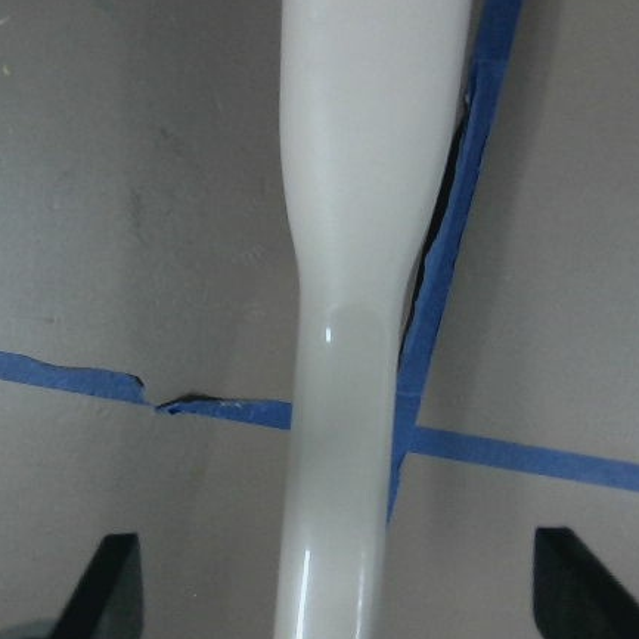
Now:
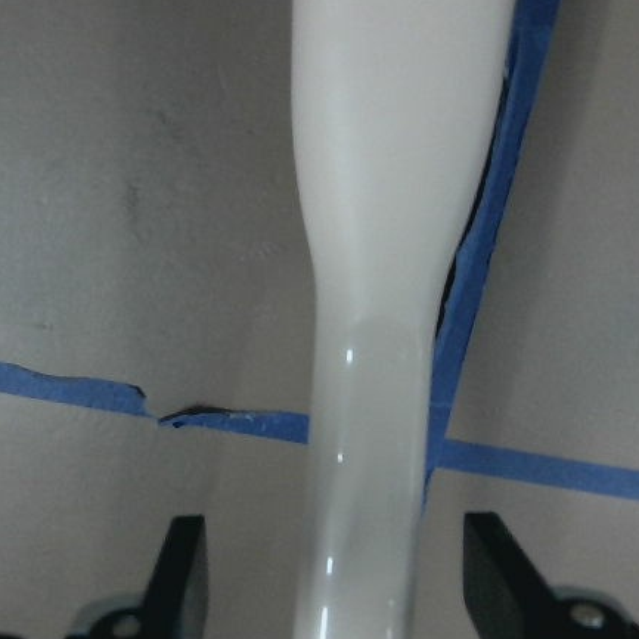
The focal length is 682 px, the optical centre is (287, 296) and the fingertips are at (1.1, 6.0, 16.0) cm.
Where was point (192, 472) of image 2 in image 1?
[185, 457]
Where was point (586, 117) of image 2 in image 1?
[537, 139]
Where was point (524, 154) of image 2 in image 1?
[483, 170]
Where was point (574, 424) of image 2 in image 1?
[530, 413]
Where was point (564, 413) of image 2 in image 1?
[521, 403]
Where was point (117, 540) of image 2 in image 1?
[114, 520]
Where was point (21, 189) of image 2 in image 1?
[35, 195]
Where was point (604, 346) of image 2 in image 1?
[556, 342]
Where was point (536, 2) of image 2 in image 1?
[492, 37]
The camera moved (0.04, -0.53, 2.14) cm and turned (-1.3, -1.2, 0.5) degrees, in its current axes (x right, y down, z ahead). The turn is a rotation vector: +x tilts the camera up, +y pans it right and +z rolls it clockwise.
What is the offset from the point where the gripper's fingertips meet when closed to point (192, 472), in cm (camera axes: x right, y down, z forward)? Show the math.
Match in image 1: (185, 457)
Lens distortion: small
Without the rotation = (185, 457) rotated by (1.3, 1.2, -0.5) degrees = (201, 441)
Disparity in y = 441 - 472 = -31 px
Pixels from centre = 441 - 296 = 145 px
Depth = (focal length * move down - pixels from centre * move ahead) / disparity = (682 * (-0.53) - 145 * 2.14) / (-31) = (-361.46 - 310.3) / (-31) = -671.76 / (-31) = 21.7 cm
Right of the camera = (x - centre x) * depth / focal length = (192 - 287) * 21.7 / 682 = -3.0 cm
Down from the camera = (y - centre y) * depth / focal length = (472 - 296) * 21.7 / 682 = 5.6 cm
Offset = (right, down, depth) - fingertips = (-3.0, 5.6, 21.7) - (1.1, 6.0, 16.0) = (-4.1, -0.4, 5.7) cm
Between the fingers? no
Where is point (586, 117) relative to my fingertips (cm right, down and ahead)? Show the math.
Match in image 1: (537, 139)
Lens distortion: small
Without the rotation = (537, 139) rotated by (1.3, 1.2, -0.5) degrees = (553, 119)
Disparity in x = 553 - 586 = -33 px
Pixels from centre = 553 - 287 = 266 px
Depth = (focal length * move right - pixels from centre * move ahead) / disparity = (682 * 0.04 - 266 * 2.14) / (-33) = (27.28 - 569.24) / (-33) = -541.96 / (-33) = 16.4 cm
Right of the camera = (x - centre x) * depth / focal length = (586 - 287) * 16.4 / 682 = 7.2 cm
Down from the camera = (y - centre y) * depth / focal length = (117 - 296) * 16.4 / 682 = -4.3 cm
Offset = (right, down, depth) - fingertips = (7.2, -4.3, 16.4) - (1.1, 6.0, 16.0) = (6.1, -10.3, 0.4) cm
Between the fingers? no
